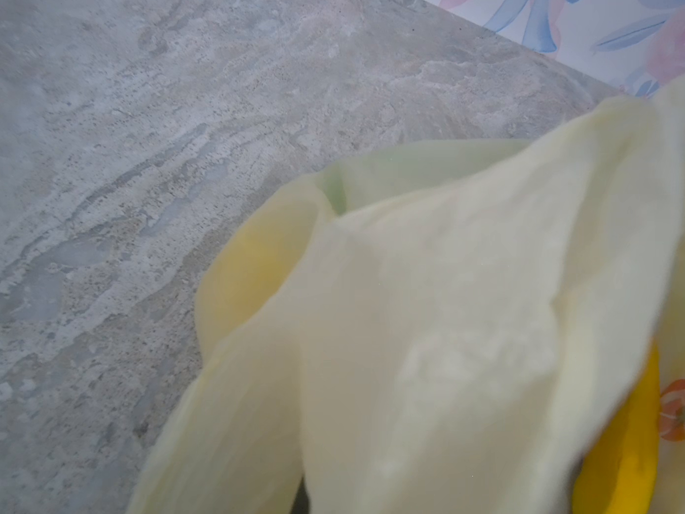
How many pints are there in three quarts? Six pints
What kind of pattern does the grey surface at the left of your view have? Stone-like streaks and speckles
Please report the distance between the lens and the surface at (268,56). 25.9 cm.
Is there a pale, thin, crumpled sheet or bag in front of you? Yes, there is.
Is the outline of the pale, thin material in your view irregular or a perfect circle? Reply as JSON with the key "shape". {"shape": "irregular"}
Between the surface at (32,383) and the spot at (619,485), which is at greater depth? The spot at (619,485).
